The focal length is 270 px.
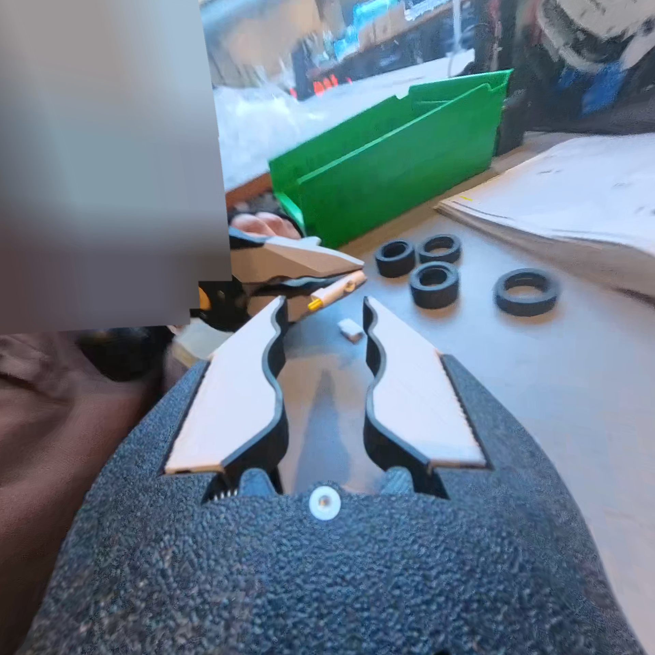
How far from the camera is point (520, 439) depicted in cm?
6.8

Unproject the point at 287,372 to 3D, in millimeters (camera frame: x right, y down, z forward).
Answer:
(-38, 42, 260)

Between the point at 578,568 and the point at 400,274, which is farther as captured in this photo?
the point at 400,274

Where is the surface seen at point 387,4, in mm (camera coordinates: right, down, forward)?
(561, -3047, 2591)

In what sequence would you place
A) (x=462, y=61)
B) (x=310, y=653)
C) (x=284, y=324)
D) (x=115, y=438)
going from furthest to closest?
(x=462, y=61)
(x=115, y=438)
(x=284, y=324)
(x=310, y=653)

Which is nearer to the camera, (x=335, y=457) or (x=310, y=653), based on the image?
(x=310, y=653)

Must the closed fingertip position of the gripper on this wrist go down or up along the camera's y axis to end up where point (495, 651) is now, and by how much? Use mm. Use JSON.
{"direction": "down", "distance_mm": 57}

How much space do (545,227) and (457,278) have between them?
0.291ft

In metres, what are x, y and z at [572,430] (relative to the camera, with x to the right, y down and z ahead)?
(0.136, 0.057, 0.153)

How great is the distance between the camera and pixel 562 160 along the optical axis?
1.041ft

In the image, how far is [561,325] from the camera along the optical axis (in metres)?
0.20

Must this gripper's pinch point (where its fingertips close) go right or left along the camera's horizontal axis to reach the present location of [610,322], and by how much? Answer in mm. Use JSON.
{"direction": "right", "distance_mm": 192}

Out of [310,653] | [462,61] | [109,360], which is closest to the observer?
[310,653]

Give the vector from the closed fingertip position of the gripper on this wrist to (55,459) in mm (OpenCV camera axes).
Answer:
(-174, 99, 24)

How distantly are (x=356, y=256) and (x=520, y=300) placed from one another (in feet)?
0.64

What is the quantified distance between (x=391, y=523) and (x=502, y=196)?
1.204 feet

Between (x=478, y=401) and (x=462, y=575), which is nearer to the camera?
(x=462, y=575)

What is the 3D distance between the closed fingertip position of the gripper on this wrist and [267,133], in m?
0.69

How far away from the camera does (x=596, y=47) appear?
1.022 feet

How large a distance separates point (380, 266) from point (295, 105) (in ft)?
2.08

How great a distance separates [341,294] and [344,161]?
0.733ft

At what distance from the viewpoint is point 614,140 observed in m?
0.31

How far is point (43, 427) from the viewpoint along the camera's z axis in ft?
0.60

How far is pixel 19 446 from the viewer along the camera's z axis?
0.17m

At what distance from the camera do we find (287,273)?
0.18 m

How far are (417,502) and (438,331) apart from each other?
196 millimetres

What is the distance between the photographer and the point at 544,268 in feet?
0.78
